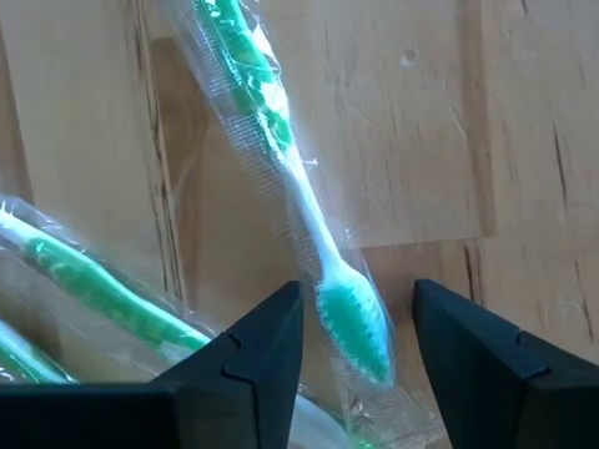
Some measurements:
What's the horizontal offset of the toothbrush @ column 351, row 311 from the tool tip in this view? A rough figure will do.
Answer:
Left by 5 mm
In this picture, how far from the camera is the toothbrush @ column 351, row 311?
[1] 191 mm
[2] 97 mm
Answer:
2
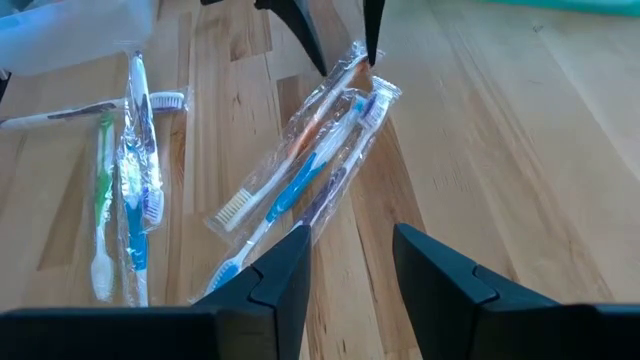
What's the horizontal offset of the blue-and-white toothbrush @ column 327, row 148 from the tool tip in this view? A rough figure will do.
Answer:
Left by 10 mm
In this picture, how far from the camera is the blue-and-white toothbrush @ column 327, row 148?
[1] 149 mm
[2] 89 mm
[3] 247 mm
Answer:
3
